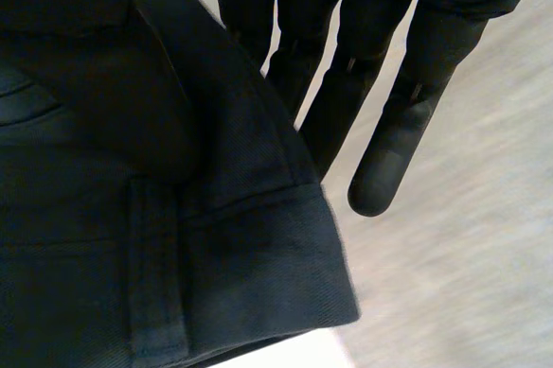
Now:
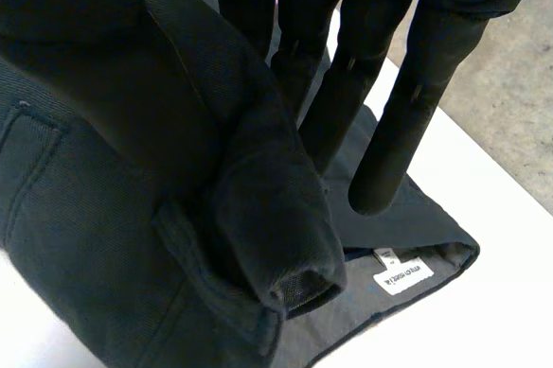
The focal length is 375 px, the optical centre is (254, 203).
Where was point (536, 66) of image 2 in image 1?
[352, 217]
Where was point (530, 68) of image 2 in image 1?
[347, 217]
